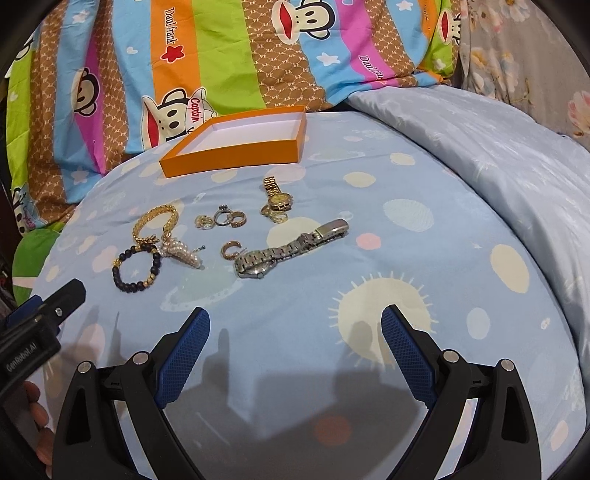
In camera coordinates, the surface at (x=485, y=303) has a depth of 12.3 cm.
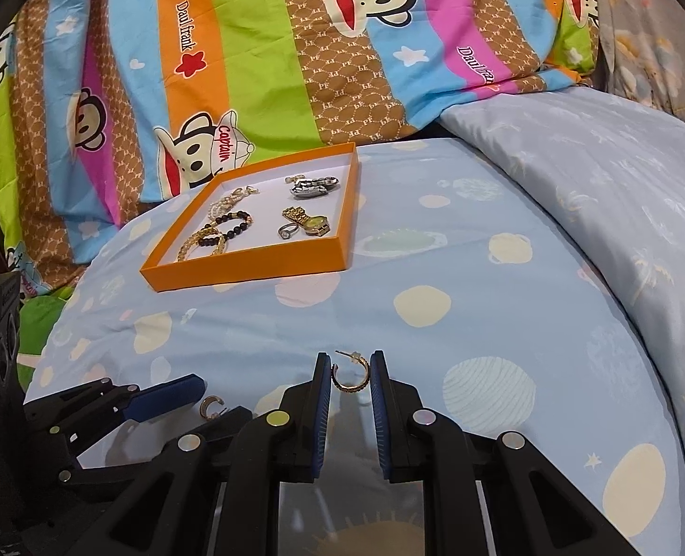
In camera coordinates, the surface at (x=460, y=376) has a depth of 13.9 cm.
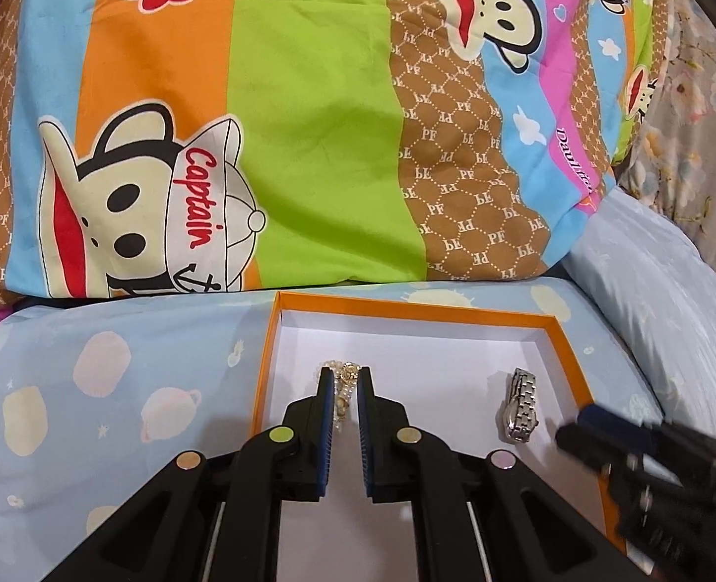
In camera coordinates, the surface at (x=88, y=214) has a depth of 15.4 cm.
